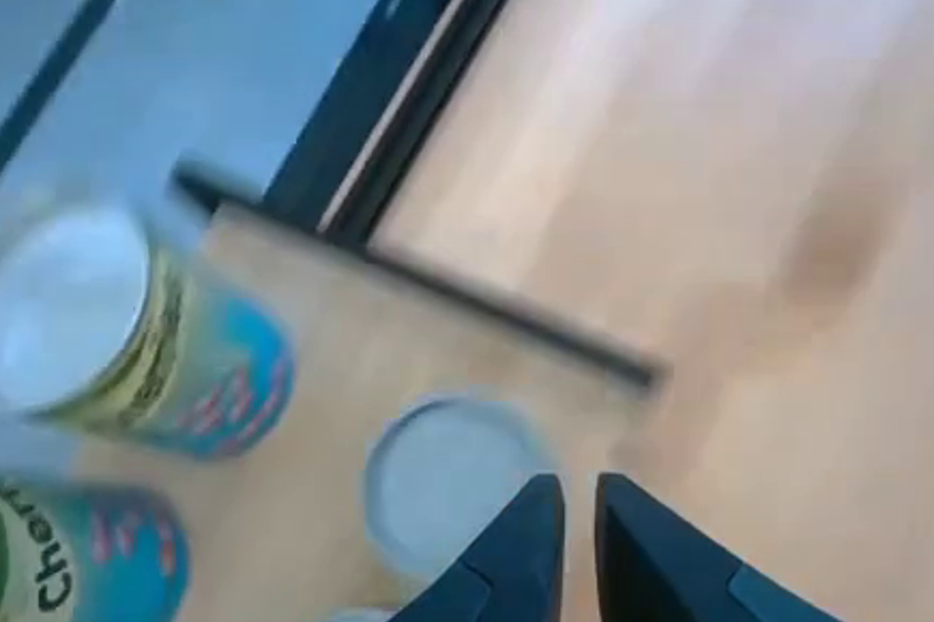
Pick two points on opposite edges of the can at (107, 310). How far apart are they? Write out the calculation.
Physical size: about 6.4 cm
Opposite edges: (80, 430), (130, 209)
Size in pixels = sqrt((130 - 80)^2 + (430 - 209)^2) = 227 px
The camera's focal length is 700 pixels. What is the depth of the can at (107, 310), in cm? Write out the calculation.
Depth = focal length * physical size / size in pixels = 700 * 6.4 / 227 = 19.7 cm
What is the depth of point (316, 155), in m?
0.456
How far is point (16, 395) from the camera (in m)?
0.181
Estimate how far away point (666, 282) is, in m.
0.422
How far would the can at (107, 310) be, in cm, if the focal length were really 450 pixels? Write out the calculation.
Depth = focal length * physical size / size in pixels = 450 * 6.4 / 227 = 12.7 cm
